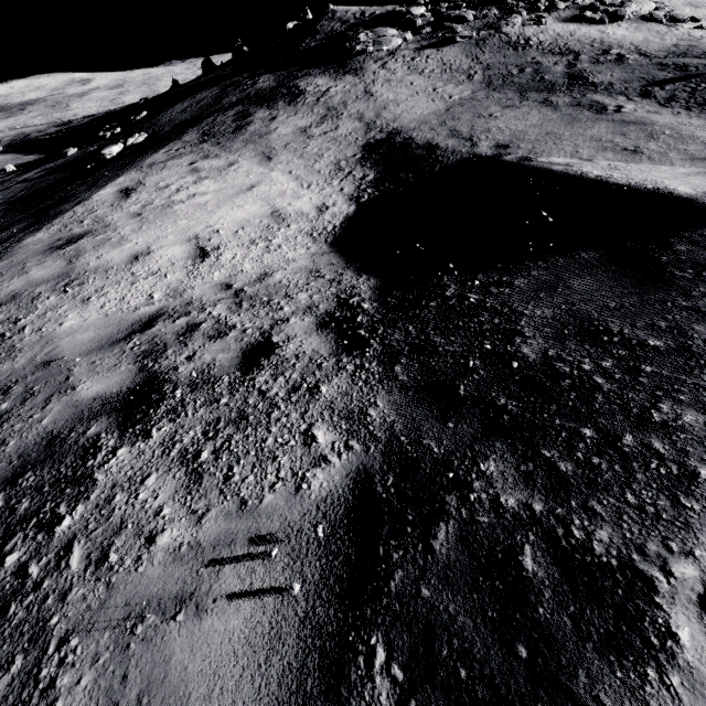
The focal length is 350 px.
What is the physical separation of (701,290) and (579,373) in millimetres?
1551

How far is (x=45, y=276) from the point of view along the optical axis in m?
5.87

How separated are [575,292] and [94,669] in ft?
14.7

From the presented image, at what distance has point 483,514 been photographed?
196 cm

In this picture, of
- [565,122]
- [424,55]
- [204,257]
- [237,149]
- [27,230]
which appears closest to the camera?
[204,257]

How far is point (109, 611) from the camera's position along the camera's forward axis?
181cm

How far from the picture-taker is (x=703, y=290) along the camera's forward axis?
10.0ft

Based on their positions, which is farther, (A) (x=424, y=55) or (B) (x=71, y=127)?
(B) (x=71, y=127)

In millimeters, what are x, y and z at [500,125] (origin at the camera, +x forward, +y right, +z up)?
(10617, 4429, 6851)

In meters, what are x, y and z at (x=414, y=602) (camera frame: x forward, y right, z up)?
(1.70, 0.29, -1.20)

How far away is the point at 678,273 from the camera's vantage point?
3.38 metres

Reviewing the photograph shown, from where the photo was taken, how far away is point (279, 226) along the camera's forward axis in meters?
7.54

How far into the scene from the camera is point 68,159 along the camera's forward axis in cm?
1747

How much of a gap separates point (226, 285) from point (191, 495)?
402cm

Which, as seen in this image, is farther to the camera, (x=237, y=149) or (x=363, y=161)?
(x=237, y=149)

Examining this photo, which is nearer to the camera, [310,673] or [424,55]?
[310,673]

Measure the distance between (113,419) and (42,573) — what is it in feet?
4.08

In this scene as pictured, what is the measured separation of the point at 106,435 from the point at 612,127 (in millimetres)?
12316

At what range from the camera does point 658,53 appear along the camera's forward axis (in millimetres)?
14148

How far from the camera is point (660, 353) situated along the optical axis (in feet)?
8.51

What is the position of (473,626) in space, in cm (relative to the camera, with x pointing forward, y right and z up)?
(156, 53, -121)

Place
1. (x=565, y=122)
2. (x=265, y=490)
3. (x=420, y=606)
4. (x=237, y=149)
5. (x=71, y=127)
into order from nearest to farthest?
(x=420, y=606), (x=265, y=490), (x=565, y=122), (x=237, y=149), (x=71, y=127)

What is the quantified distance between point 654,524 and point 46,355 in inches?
223
